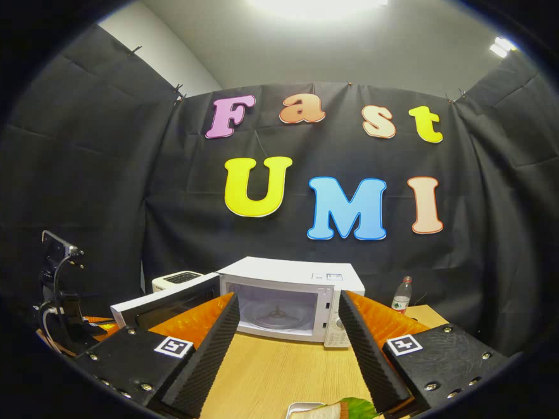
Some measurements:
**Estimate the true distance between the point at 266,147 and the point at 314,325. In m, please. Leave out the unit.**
0.868

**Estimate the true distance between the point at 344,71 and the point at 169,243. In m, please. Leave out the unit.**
2.796

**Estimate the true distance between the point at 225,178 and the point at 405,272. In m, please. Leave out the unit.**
0.971

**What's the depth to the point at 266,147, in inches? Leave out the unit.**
37.4

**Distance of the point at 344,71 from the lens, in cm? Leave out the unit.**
193.4

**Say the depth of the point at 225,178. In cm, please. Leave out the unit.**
94.8

